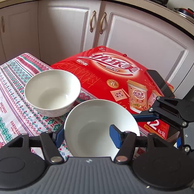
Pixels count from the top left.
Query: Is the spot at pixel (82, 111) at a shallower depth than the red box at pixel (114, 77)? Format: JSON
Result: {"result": true}
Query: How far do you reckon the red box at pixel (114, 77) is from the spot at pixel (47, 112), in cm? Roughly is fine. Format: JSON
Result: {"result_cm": 26}
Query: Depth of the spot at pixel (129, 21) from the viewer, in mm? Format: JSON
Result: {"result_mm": 471}
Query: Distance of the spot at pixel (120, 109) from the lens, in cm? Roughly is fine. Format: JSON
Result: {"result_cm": 17}
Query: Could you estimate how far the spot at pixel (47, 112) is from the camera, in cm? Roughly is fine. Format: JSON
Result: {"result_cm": 17}
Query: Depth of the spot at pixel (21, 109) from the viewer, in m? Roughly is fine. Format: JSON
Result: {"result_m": 0.20}
